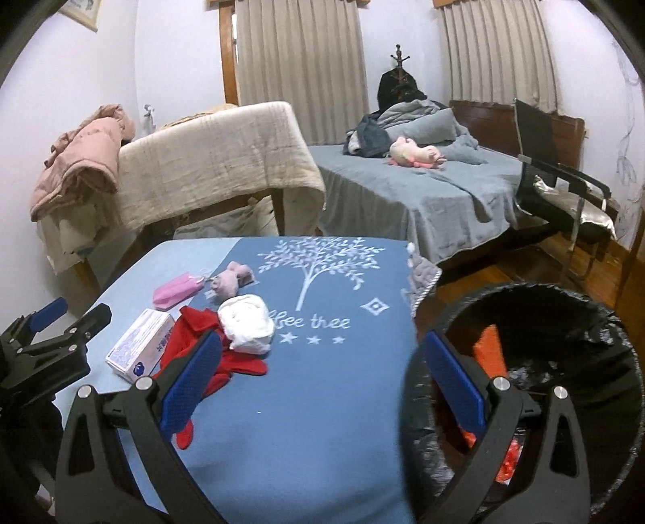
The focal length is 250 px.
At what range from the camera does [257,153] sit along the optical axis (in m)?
0.663

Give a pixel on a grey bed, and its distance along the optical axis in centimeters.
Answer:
[423,193], 81.6 centimeters

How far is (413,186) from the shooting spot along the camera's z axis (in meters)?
0.857

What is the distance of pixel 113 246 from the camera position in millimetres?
1259

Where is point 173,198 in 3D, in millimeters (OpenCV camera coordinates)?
(-454, -199, 628)

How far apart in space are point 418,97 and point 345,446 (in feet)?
6.336

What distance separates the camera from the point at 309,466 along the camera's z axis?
14.6 cm

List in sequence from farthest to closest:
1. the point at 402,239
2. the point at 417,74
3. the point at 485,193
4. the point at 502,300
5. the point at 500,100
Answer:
the point at 417,74 > the point at 500,100 > the point at 485,193 > the point at 402,239 > the point at 502,300

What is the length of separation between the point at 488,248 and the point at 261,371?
123.5 cm

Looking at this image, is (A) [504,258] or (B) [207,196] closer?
(B) [207,196]

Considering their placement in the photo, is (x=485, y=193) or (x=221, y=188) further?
(x=485, y=193)

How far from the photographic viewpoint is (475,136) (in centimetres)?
215.0

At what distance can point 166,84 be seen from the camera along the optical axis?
1630 millimetres

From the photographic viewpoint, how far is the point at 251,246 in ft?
1.501

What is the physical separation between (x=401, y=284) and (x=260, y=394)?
0.760ft

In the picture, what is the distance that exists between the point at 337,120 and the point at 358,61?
33.29 inches

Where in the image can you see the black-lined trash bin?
[564,322]

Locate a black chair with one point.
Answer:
(564, 189)

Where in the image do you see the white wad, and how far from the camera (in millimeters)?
(246,324), 238 millimeters

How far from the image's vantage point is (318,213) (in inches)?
29.87

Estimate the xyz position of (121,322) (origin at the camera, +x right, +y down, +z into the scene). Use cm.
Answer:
(-33.3, 9.6, 29.8)
